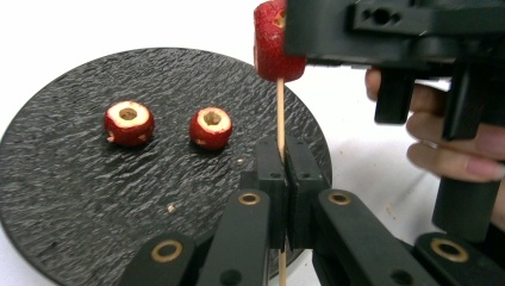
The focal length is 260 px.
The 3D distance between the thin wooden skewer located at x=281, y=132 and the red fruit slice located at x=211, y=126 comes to 0.090 m.
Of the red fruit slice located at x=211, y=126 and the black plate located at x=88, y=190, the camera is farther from the red fruit slice.
